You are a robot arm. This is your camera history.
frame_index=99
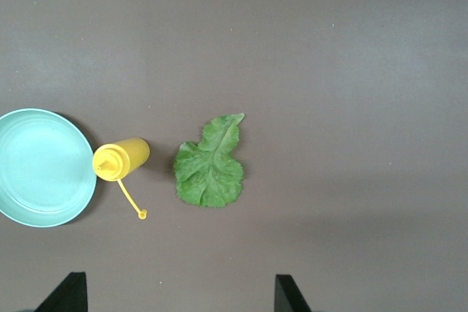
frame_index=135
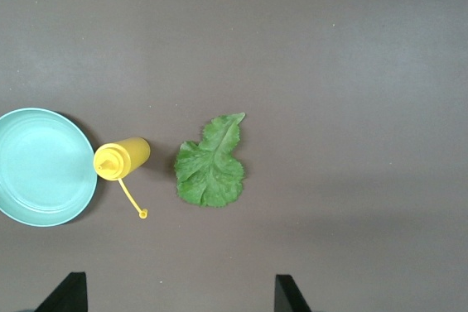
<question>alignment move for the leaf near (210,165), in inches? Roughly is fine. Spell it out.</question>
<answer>right: one inch, up: one inch</answer>
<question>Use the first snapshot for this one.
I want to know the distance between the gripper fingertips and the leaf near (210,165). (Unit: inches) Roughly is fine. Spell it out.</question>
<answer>fifteen inches</answer>
